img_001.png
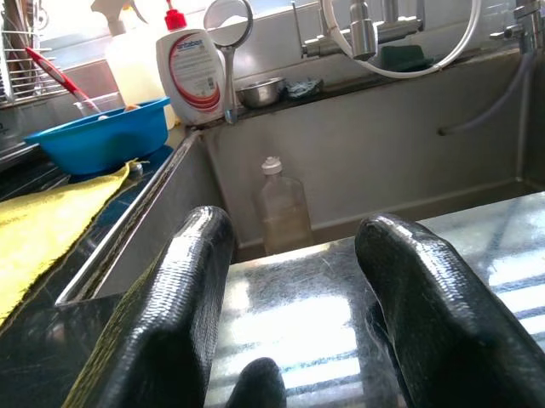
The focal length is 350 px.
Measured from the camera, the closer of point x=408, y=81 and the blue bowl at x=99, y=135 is the blue bowl at x=99, y=135.
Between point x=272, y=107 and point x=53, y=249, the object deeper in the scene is point x=272, y=107.
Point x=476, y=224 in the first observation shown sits 13.0 centimeters from the camera.
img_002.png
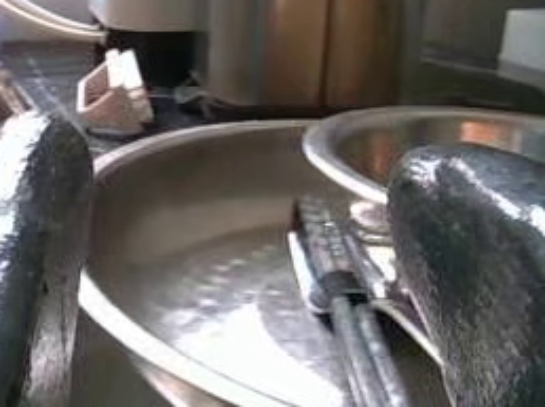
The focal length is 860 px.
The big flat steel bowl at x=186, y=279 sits 24.6 centimeters from the camera.
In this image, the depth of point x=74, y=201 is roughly 8.3 centimeters.
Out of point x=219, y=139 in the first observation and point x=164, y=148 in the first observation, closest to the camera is point x=164, y=148 in the first observation.
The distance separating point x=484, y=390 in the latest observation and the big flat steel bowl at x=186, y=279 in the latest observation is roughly 16.8 centimeters.
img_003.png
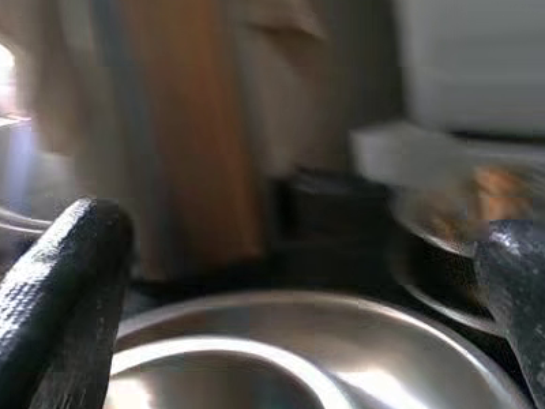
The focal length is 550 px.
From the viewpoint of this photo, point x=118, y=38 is 35.6 centimeters away.
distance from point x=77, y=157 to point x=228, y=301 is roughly 25.8 centimeters
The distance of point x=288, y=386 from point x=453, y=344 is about 6.1 centimeters.
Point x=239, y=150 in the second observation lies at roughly 30.2 centimeters from the camera.
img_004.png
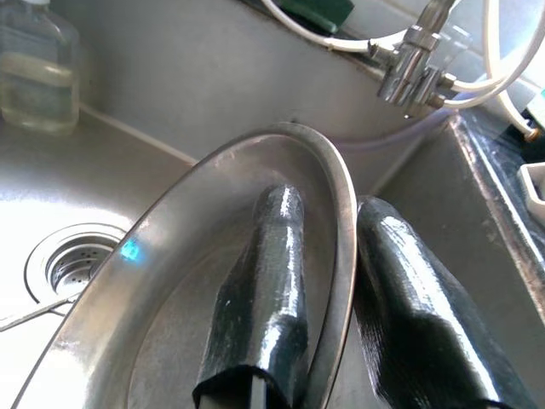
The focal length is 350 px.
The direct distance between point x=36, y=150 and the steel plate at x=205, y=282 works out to 37.6 centimeters.
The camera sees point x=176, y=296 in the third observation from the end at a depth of 23.4 centimeters.
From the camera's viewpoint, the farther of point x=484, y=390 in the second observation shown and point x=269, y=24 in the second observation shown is point x=269, y=24 in the second observation shown.
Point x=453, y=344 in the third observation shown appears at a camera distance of 19.9 centimeters.
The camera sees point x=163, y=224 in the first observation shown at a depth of 29.9 centimeters.
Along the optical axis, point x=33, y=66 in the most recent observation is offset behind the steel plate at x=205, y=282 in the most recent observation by 19.8 centimeters.
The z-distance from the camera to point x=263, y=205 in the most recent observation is 8.9 centimeters.
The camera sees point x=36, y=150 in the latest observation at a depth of 42.9 centimeters.
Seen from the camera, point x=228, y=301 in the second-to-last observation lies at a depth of 25.7 centimeters.
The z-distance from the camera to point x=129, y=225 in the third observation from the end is 24.7 centimeters.
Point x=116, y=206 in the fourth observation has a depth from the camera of 42.4 centimeters.
